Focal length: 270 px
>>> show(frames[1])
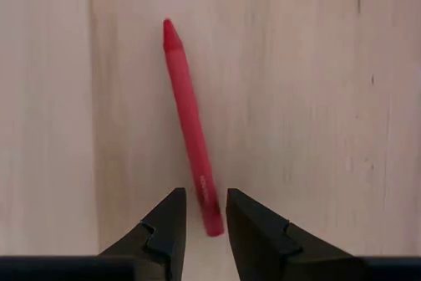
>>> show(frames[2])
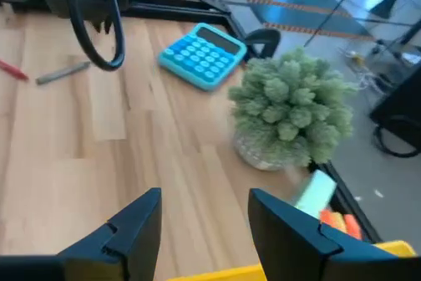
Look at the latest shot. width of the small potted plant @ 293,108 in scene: 4.7 inches.
